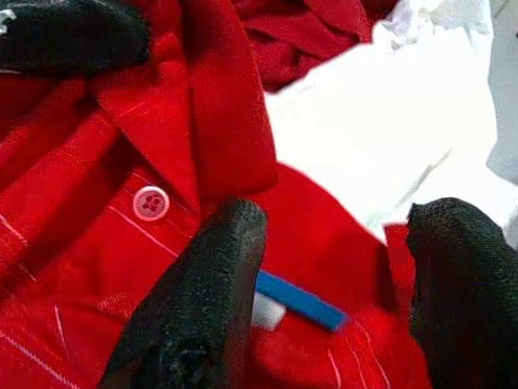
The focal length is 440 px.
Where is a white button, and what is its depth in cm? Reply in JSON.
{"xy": [150, 202], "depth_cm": 14.5}
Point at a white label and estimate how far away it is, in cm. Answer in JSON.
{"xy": [268, 312], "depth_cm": 13.5}
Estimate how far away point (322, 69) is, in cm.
31.4
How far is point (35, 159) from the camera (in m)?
0.13
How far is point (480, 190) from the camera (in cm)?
32.9
